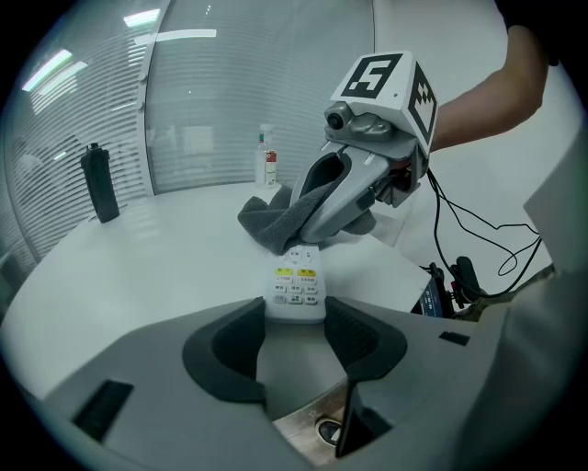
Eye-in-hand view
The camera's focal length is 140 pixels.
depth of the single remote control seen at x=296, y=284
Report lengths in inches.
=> 4.1 inches
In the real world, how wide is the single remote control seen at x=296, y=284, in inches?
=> 1.7 inches
